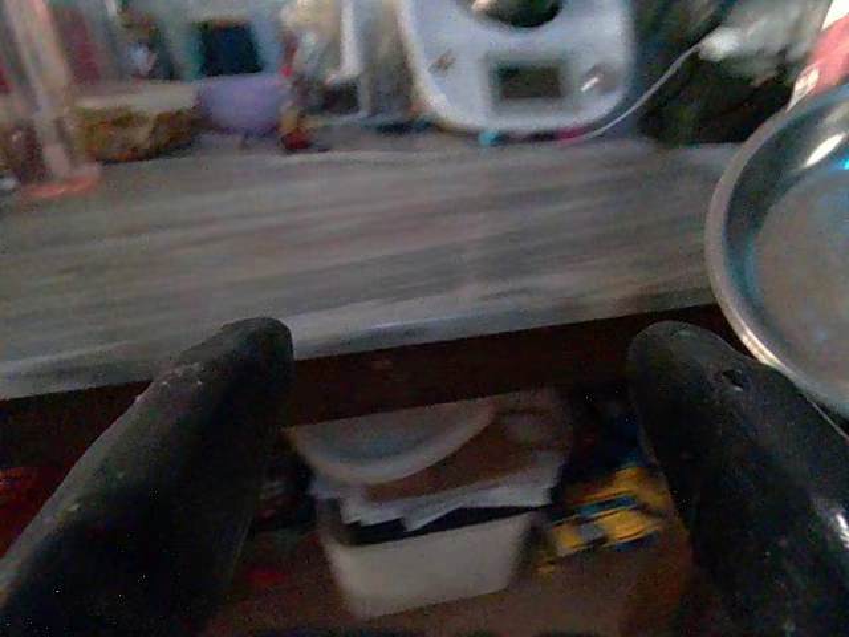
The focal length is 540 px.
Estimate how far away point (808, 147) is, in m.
0.24
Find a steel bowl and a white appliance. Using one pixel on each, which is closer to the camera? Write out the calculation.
Steel bowl: at (779, 206), depth ≈ 23.9 cm
White appliance: at (487, 73), depth ≈ 65.8 cm
Depths: 23.9 < 65.8
Closer: steel bowl
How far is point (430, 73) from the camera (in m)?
0.65
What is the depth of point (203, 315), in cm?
31.1
